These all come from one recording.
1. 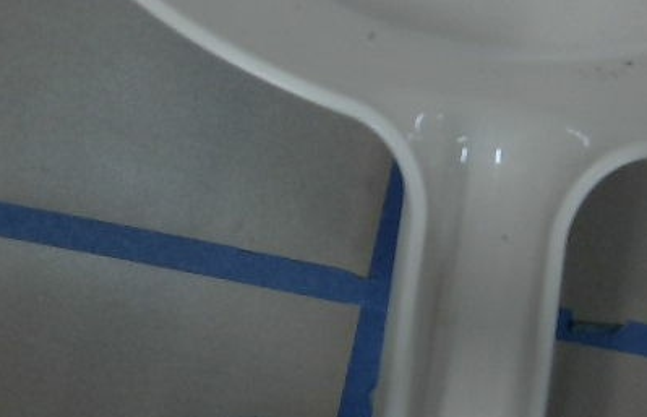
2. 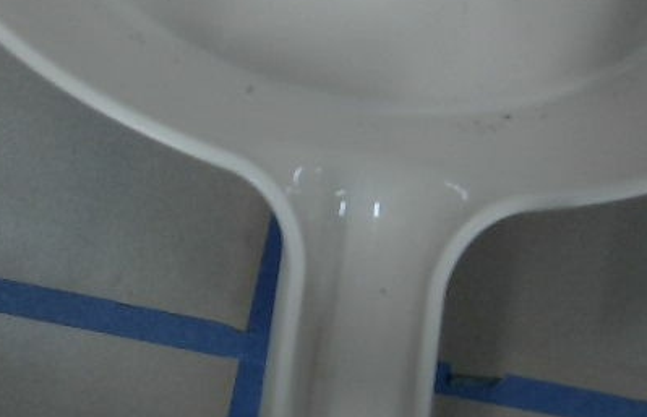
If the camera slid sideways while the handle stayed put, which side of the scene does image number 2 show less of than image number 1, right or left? Left.
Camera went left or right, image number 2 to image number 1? Left.
